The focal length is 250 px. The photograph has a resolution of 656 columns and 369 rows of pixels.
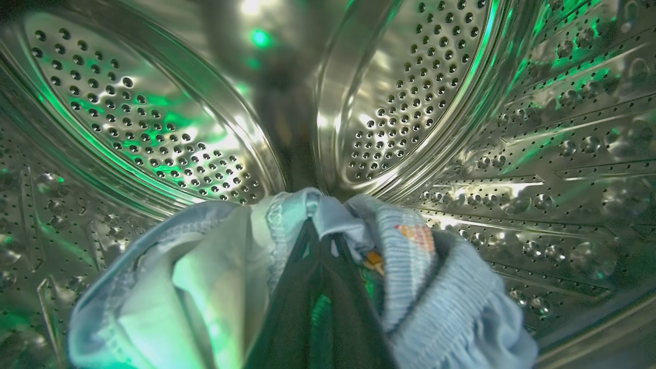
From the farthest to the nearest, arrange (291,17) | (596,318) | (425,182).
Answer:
(425,182) → (291,17) → (596,318)

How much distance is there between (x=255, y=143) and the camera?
0.317 m

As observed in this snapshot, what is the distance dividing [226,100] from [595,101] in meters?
0.342

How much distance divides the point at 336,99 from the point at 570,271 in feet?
0.833

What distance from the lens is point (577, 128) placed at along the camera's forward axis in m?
0.199

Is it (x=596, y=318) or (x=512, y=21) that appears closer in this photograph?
(x=596, y=318)

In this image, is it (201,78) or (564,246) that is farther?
(201,78)

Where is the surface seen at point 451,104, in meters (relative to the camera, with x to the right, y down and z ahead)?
(0.153, -0.091, 0.306)

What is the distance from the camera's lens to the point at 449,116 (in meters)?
0.312

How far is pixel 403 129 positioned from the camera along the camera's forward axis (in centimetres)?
32.6

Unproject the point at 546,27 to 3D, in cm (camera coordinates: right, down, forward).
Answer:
(20.3, -14.0, 22.0)

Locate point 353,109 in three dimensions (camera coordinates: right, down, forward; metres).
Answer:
(0.032, -0.082, 0.299)

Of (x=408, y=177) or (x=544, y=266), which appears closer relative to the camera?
(x=544, y=266)

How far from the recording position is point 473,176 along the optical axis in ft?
0.931

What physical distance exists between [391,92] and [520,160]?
151mm

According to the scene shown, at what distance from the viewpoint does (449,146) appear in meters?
0.321

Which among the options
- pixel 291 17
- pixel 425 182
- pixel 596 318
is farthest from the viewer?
pixel 425 182

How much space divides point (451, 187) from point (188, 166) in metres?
0.329

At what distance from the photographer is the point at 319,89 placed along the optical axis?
10.76 inches

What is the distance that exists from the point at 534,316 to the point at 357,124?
0.245 meters

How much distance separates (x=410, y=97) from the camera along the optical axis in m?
0.300

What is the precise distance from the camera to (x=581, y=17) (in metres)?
0.189

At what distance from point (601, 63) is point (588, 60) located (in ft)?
0.037
